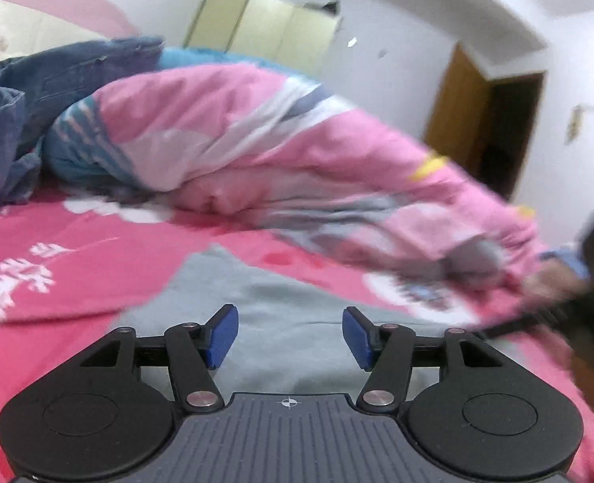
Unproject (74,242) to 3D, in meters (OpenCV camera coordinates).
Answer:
(-0.255, 0.002, 0.272)

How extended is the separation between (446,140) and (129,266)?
2541mm

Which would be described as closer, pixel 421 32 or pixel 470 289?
pixel 470 289

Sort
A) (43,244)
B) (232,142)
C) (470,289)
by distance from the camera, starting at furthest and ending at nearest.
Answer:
(470,289) > (232,142) > (43,244)

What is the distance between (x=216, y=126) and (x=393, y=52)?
2523 mm

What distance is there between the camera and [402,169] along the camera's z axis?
55.0cm

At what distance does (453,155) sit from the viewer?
7.493 feet

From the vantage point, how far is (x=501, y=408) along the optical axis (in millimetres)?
48

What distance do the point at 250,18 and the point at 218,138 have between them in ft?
6.43

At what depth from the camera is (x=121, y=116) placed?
335 millimetres

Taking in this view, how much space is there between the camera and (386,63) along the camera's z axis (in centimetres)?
221.2

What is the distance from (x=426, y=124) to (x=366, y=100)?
595 mm

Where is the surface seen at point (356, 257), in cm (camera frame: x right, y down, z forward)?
(10.6, 2.8, 53.0)

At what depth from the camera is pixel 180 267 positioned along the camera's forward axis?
25.5cm

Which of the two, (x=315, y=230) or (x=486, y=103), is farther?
(x=486, y=103)

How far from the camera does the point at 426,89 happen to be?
2.27 metres

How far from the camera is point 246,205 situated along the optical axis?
50.1 centimetres

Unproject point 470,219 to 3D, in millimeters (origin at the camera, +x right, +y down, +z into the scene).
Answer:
(381, -48, 572)

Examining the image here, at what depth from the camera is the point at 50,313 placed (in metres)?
0.17

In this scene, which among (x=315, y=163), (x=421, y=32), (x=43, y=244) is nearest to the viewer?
(x=43, y=244)

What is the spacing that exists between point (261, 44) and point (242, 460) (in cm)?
229.6

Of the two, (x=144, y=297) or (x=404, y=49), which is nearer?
(x=144, y=297)

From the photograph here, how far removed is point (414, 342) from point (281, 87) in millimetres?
450
